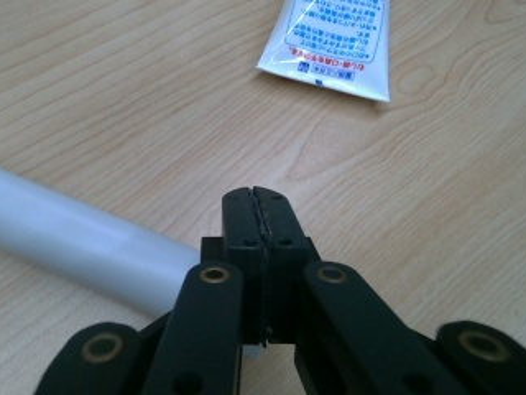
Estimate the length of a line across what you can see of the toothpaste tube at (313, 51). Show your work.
True size: about 5.5 cm
Endpoints: (265, 51), (387, 51)
Size in pixels = 387 - 265 = 122 px
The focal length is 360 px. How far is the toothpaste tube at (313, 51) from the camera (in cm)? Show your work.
Distance from the camera = focal length * true size / size in pixels = 360 * 5.5 / 122 = 16.2 cm
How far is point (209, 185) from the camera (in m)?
0.147
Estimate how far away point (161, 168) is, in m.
0.149
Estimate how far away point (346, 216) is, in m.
0.145
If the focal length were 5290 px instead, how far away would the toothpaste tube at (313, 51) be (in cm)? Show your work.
Distance from the camera = focal length * true size / size in pixels = 5290 * 5.5 / 122 = 238.5 cm
